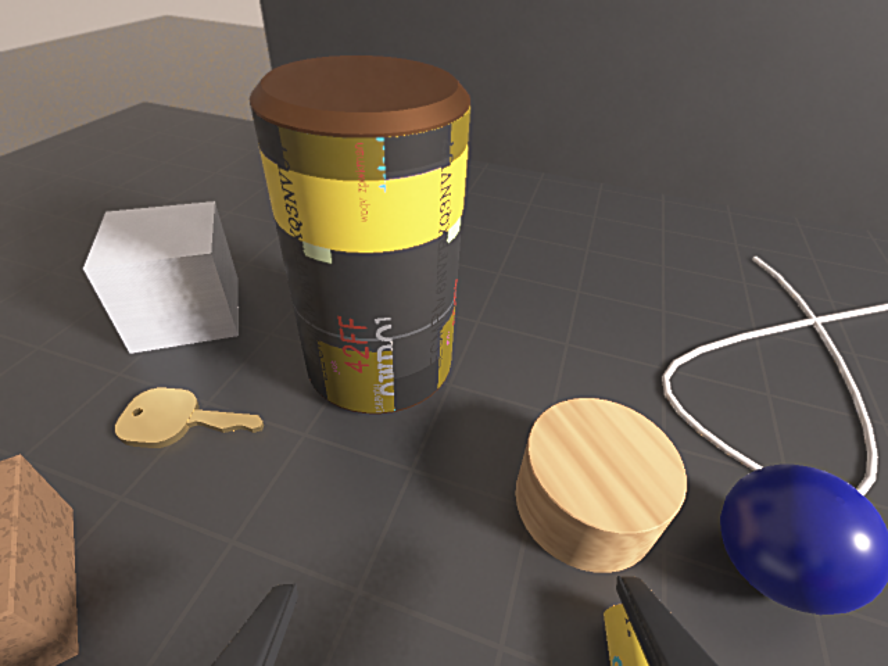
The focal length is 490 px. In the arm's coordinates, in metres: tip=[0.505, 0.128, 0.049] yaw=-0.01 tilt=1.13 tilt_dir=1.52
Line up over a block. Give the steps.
Block: at (165, 275)
Where the gripper would land, going straight down: (449, 632)
Gap right in the picture ≈ -0.119 m
Gap up in the picture ≈ 0.124 m
Picture right, in the arm's axes = (cos(yaw), sin(yaw)) = (cos(-0.01), sin(-0.01)) = (1.000, -0.010)
Picture up, in the arm's axes = (-sin(yaw), cos(yaw)) = (0.010, 1.000)
Move = gap right · picture right + gap up · picture up = -0.119 · (1.000, -0.010) + 0.124 · (0.010, 1.000) = (-0.118, 0.125) m
Goal = tip + move = (0.505, 0.128) + (-0.118, 0.125) = (0.387, 0.253) m
Distance to move = √((-0.118)² + 0.125²) = 0.172 m
Already lined up (within 0.02 m)? 0.172 ≥ 0.02, so no
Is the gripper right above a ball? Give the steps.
Ball: at (805, 539)
Where the gripper would land, going straight down: (449, 632)
Gap right in the picture ≈ 0.097 m
Gap up in the picture ≈ 0.012 m
Picture right, in the arm's axes = (cos(yaw), sin(yaw)) = (cos(-0.01), sin(-0.01)) = (1.000, -0.010)
Picture up, in the arm's axes = (-sin(yaw), cos(yaw)) = (0.010, 1.000)
Move = gap right · picture right + gap up · picture up = 0.097 · (1.000, -0.010) + 0.012 · (0.010, 1.000) = (0.097, 0.011) m
Goal = tip + move = (0.505, 0.128) + (0.097, 0.011) = (0.602, 0.139) m
Distance to move = √(0.097² + 0.011²) = 0.098 m
Lined up (within 0.02 m)? 0.098 ≥ 0.02, so no
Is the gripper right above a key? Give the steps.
Key: at (174, 418)
Where the gripper would land, going straight down: (449, 632)
Gap right in the picture ≈ -0.109 m
Gap up in the picture ≈ 0.076 m
Picture right, in the arm's axes = (cos(yaw), sin(yaw)) = (cos(-0.01), sin(-0.01)) = (1.000, -0.010)
Picture up, in the arm's axes = (-sin(yaw), cos(yaw)) = (0.010, 1.000)
Move = gap right · picture right + gap up · picture up = -0.109 · (1.000, -0.010) + 0.076 · (0.010, 1.000) = (-0.108, 0.077) m
Goal = tip + move = (0.505, 0.128) + (-0.108, 0.077) = (0.397, 0.205) m
Distance to move = √((-0.108)² + 0.077²) = 0.133 m
Lined up (within 0.02 m)? 0.133 ≥ 0.02, so no
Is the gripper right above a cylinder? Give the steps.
Cylinder: at (598, 484)
Where the gripper would land, going straight down: (449, 632)
Gap right in the picture ≈ 0.047 m
Gap up in the picture ≈ 0.033 m
Picture right, in the arm's axes = (cos(yaw), sin(yaw)) = (cos(-0.01), sin(-0.01)) = (1.000, -0.010)
Picture up, in the arm's axes = (-sin(yaw), cos(yaw)) = (0.010, 1.000)
Move = gap right · picture right + gap up · picture up = 0.047 · (1.000, -0.010) + 0.033 · (0.010, 1.000) = (0.047, 0.033) m
Goal = tip + move = (0.505, 0.128) + (0.047, 0.033) = (0.552, 0.161) m
Distance to move = √(0.047² + 0.033²) = 0.057 m
Lined up (within 0.02 m)? 0.057 ≥ 0.02, so no
